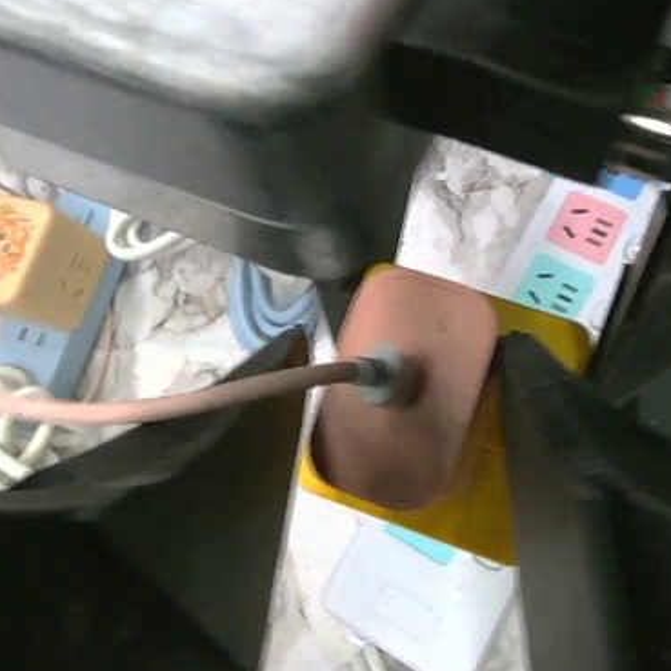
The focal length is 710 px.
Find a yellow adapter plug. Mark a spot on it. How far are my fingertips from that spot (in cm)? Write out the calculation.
Where the fingertips would meet: pixel (407, 351), depth ≈ 14.9 cm
Yellow adapter plug: pixel (15, 257), depth ≈ 35.0 cm
Ahead = object depth − fingertip depth = 35.0 − 14.9 = 20.1 cm
Right of the fingertips ≈ -20.3 cm
Down from the fingertips ≈ -2.1 cm
Total distance = √(ahead² + right² + down²) = √(20.1² + (-20.3)² + (-2.1)²) = 28.6 cm
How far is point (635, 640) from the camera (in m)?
0.064
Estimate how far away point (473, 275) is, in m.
0.414
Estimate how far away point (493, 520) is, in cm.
15.5
